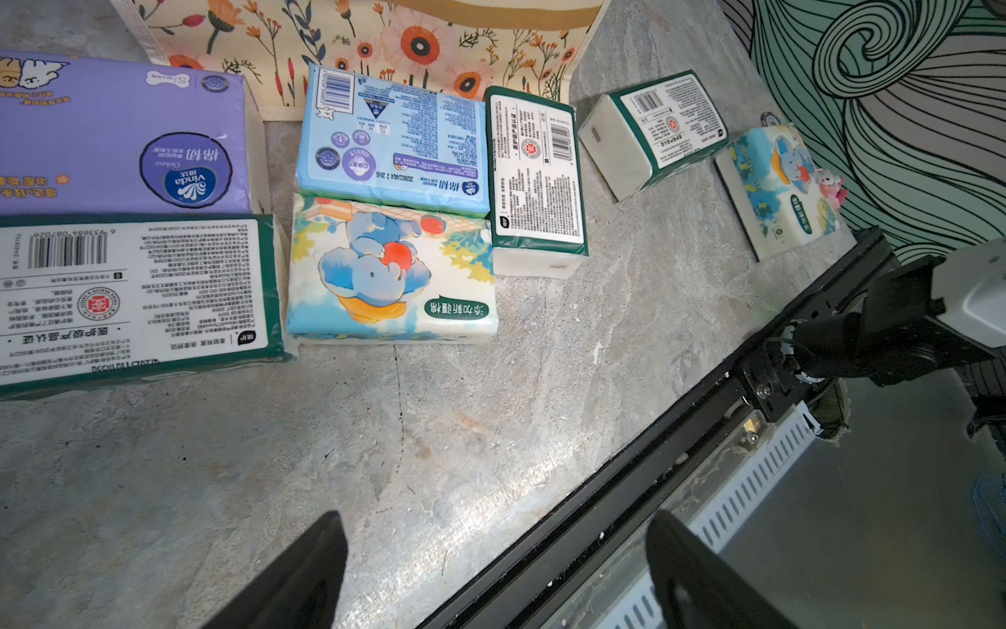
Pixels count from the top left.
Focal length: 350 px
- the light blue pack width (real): 5.2 inches
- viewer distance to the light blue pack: 10.3 inches
